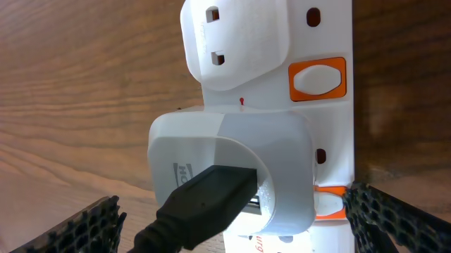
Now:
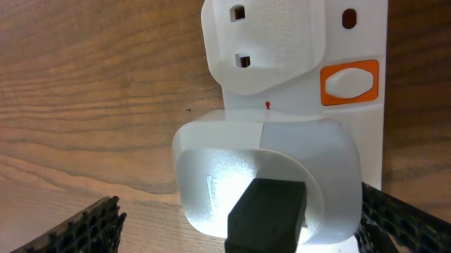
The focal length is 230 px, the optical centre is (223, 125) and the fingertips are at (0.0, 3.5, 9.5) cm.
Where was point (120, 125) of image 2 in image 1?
[119, 123]
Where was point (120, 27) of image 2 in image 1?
[121, 31]
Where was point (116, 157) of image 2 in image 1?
[115, 153]
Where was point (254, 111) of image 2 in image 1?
[229, 107]
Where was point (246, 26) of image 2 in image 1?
[220, 26]
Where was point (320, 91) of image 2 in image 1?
[289, 87]
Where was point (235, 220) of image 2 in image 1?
[173, 196]
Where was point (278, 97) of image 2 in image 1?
[251, 93]
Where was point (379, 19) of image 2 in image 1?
[343, 17]
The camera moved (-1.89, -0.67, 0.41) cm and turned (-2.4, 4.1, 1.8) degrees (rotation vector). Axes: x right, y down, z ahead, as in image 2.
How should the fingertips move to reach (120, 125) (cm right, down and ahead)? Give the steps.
Same point in image 1: (119, 123)
Lens distortion: small
With the camera's turn undone = (119, 123) rotated by (2.4, -4.1, -1.8) degrees = (98, 117)
Parallax in x = 98 - 120 = -22 px
Pixels from centre = 98 - 223 = -125 px
Depth = (focal length * move right - pixels from centre * move ahead) / parallax = (230 * (-1.89) - (-125) * 0.41) / (-22) = (-434.7 - (-51.25)) / (-22) = -383.45 / (-22) = 17.4 cm
Right of the camera = (x - centre x) * depth / focal length = (120 - 223) * 17.4 / 230 = -7.8 cm
Down from the camera = (y - centre y) * depth / focal length = (125 - 125) * 17.4 / 230 = 0.0 cm
From the fingertips = (right, down, depth) - fingertips = (-7.8, 0.0, 17.4) - (0.0, 3.5, 9.5) = (-7.8, -3.5, 7.9) cm
Between the fingers? no
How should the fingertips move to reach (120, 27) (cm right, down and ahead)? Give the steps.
Same point in image 1: (121, 31)
Lens distortion: small
With the camera's turn undone = (121, 31) rotated by (2.4, -4.1, -1.8) degrees = (95, 20)
Parallax in x = 95 - 120 = -25 px
Pixels from centre = 95 - 223 = -128 px
Depth = (focal length * move right - pixels from centre * move ahead) / parallax = (230 * (-1.89) - (-128) * 0.41) / (-25) = (-434.7 - (-52.48)) / (-25) = -382.22 / (-25) = 15.3 cm
Right of the camera = (x - centre x) * depth / focal length = (120 - 223) * 15.3 / 230 = -6.9 cm
Down from the camera = (y - centre y) * depth / focal length = (27 - 125) * 15.3 / 230 = -6.5 cm
From the fingertips = (right, down, depth) - fingertips = (-6.9, -6.5, 15.3) - (0.0, 3.5, 9.5) = (-6.9, -10.0, 5.8) cm
Between the fingers? no
